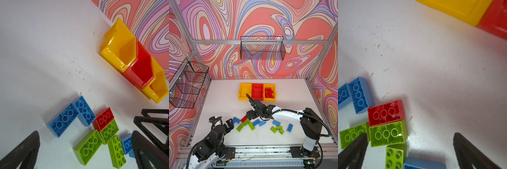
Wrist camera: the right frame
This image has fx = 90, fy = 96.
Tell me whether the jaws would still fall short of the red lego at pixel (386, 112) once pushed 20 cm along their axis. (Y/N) N.
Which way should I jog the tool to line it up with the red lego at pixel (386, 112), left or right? Left.
